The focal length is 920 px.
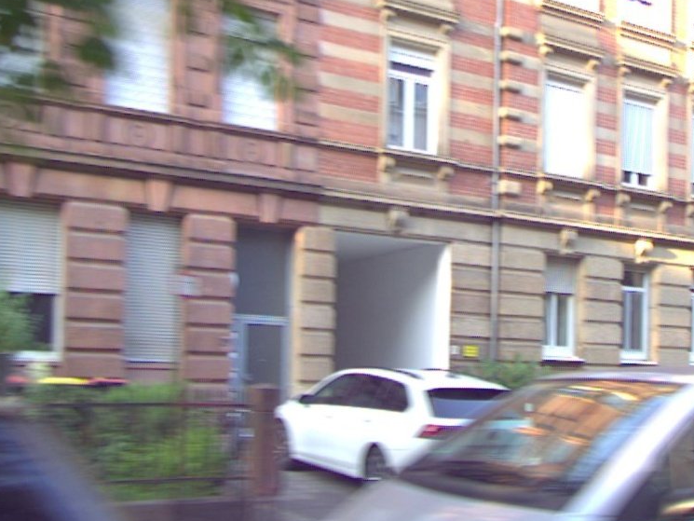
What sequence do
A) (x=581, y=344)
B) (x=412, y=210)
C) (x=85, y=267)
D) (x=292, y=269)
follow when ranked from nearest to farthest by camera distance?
(x=85, y=267) < (x=292, y=269) < (x=412, y=210) < (x=581, y=344)

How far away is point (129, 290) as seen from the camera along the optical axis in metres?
15.2

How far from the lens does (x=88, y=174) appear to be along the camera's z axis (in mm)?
14742

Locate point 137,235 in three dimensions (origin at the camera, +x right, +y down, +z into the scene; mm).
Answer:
(-3402, -370, 15353)

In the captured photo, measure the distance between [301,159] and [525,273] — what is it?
515 cm

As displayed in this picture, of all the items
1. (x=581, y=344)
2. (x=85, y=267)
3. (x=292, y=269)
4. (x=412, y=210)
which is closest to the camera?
(x=85, y=267)

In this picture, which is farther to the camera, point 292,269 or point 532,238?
point 532,238

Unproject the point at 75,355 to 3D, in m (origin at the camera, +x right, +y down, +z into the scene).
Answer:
(-4.17, 1.43, 14.37)

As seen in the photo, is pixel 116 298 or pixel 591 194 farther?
pixel 591 194

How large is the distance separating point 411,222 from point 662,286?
6611 millimetres

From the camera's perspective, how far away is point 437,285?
18.0 m

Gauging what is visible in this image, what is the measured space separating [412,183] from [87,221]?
6062 mm

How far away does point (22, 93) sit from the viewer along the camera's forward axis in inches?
176

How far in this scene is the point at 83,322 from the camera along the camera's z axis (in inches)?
571

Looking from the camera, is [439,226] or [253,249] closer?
[253,249]

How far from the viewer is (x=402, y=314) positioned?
19.4 metres

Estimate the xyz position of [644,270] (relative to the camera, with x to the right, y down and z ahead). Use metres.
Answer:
(6.73, 0.22, 20.46)

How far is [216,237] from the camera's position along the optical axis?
1566cm

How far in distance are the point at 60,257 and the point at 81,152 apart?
62.4 inches

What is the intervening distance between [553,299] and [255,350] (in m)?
7.12

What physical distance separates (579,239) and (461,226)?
291 centimetres

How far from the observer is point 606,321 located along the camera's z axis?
19.4 metres

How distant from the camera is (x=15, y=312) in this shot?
1228cm
